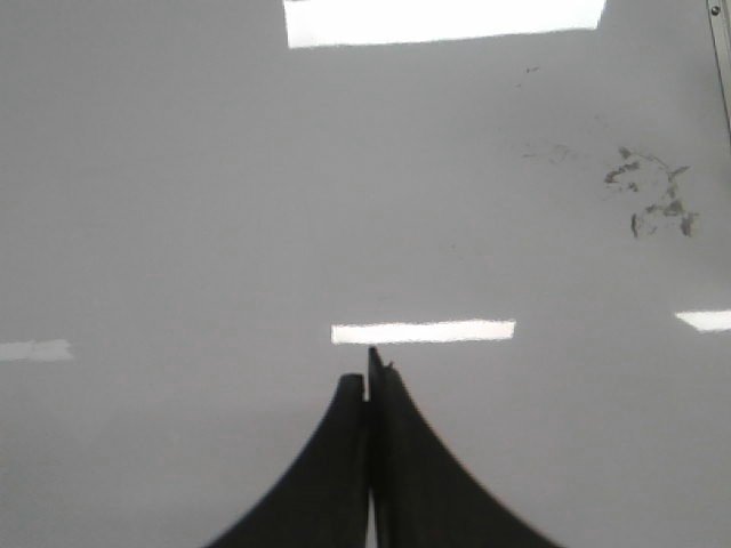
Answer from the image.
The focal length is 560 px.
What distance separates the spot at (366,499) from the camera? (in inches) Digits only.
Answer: 3.3
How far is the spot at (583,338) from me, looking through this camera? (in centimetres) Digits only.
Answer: 33.8
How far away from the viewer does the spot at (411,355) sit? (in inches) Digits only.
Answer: 13.4
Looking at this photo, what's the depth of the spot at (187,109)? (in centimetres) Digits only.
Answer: 37.7
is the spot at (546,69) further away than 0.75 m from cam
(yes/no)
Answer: no
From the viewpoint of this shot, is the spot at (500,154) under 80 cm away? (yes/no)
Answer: yes
